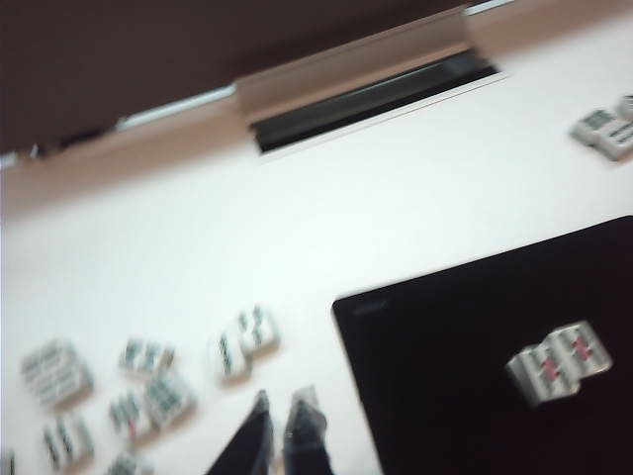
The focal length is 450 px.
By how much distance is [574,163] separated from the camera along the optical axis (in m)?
0.561

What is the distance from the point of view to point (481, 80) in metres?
0.664

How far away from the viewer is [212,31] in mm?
600

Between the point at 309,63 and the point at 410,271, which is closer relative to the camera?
the point at 410,271

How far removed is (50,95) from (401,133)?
47.1cm

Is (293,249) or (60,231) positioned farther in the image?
(60,231)

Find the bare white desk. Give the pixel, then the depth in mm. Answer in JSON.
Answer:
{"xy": [296, 229], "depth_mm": 555}

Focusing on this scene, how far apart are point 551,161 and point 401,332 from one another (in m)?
0.301

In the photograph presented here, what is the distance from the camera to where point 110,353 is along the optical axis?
0.488m

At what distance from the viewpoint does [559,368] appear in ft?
1.260

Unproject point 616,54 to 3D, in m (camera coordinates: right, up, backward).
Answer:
(0.428, 0.270, -0.659)

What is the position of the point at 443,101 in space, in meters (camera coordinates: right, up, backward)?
(0.171, 0.198, -0.650)

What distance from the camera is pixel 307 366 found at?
45.6 cm

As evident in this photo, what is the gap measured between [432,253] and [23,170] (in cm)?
60.2

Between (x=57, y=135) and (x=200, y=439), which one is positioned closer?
(x=200, y=439)

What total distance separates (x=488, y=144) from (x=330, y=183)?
0.214m

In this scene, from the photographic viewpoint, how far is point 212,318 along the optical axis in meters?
0.499

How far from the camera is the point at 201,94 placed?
671mm
